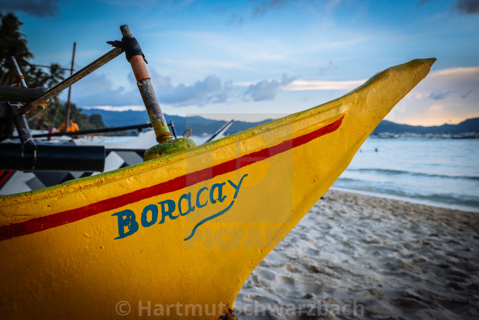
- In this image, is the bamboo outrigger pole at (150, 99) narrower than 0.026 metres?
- no
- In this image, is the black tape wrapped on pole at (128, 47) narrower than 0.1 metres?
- yes
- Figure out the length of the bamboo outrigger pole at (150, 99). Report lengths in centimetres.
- about 41.2 centimetres
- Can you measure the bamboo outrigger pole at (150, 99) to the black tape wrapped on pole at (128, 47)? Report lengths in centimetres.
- about 16.7 centimetres
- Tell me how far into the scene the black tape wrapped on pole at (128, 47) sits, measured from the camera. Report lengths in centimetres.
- about 89.7 centimetres
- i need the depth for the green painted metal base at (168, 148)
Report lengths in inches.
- about 32.6 inches
